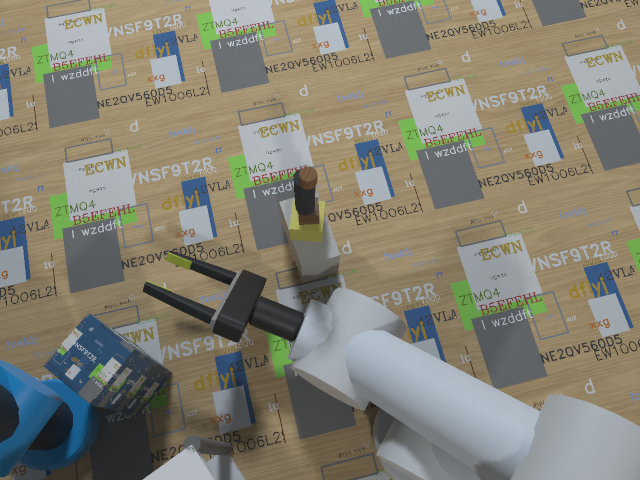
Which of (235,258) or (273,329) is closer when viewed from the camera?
(273,329)

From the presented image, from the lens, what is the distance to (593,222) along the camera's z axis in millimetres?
980

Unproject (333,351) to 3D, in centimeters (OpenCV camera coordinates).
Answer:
(1.7, 13.7, 79.0)

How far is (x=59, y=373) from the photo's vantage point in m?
0.700

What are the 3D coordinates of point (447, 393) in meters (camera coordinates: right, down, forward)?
(0.133, 0.160, 0.671)

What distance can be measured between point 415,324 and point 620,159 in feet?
1.403

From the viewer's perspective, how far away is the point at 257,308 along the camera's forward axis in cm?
82.3

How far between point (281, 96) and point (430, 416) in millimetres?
588

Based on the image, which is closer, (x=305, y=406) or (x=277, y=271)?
(x=305, y=406)

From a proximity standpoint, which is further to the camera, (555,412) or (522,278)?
(522,278)

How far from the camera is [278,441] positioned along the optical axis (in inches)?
34.33

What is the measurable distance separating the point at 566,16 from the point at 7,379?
1014 mm

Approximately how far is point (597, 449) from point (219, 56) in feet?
2.688

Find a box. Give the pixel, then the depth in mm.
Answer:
(107,368), 702 mm

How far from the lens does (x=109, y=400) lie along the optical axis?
0.739 metres

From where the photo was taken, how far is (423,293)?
3.087ft

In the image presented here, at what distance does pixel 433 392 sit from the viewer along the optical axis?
2.234ft

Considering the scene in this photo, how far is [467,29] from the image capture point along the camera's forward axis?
43.01 inches
